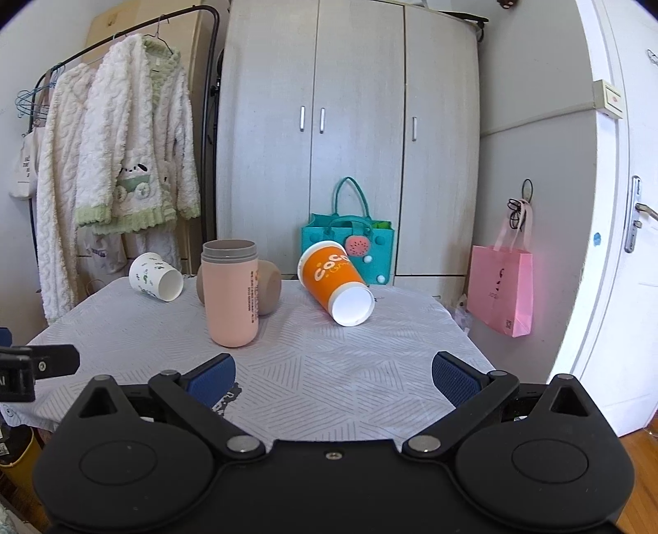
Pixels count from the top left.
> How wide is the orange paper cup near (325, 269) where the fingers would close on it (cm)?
Approx. 7.1 centimeters
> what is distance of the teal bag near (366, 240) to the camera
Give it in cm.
Approx. 95.0 centimeters
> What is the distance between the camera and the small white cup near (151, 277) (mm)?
Approx. 414 millimeters
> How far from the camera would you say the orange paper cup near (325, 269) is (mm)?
Approx. 427 millimeters
